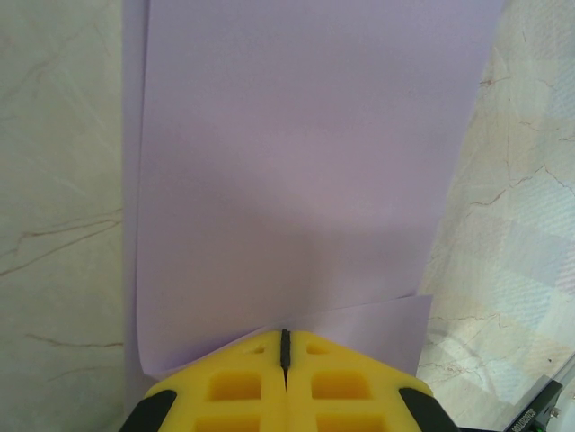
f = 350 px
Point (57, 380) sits 61 mm from the camera.
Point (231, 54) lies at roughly 62 mm from the camera.
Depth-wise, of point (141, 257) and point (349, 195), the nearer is point (141, 257).
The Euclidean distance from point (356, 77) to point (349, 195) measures 29 mm.
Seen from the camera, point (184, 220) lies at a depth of 66 mm.
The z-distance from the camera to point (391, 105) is 91 mm.
